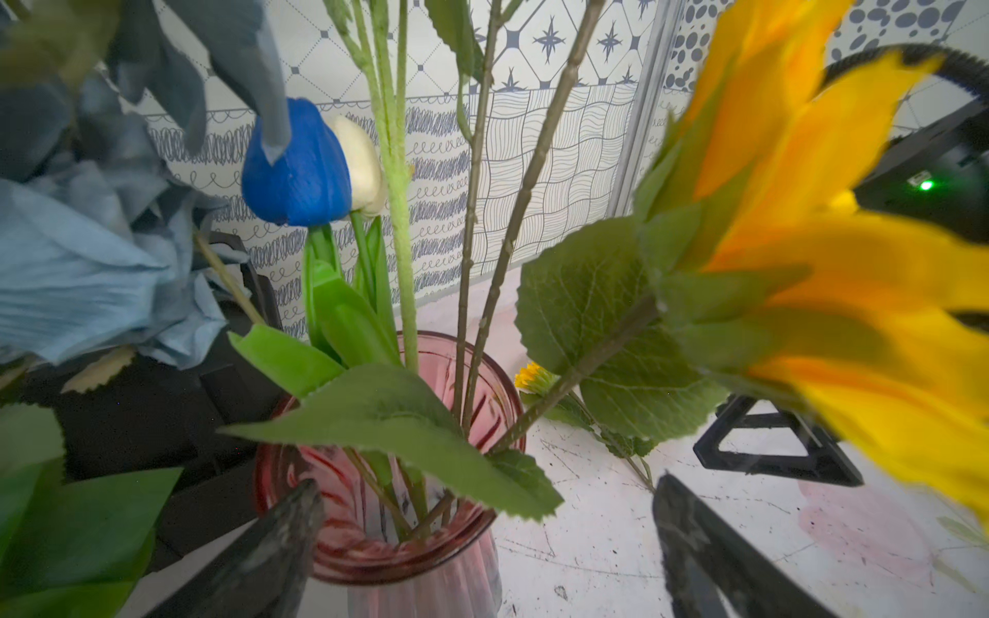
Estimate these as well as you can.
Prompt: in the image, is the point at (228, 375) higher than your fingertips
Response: yes

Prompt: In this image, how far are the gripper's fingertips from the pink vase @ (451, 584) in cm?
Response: 10.2 cm

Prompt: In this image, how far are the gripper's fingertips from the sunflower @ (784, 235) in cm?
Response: 8.6 cm

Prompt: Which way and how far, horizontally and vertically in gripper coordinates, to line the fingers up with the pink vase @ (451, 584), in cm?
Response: 1.7 cm to the left and 9.7 cm down

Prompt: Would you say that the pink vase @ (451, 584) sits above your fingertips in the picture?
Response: no

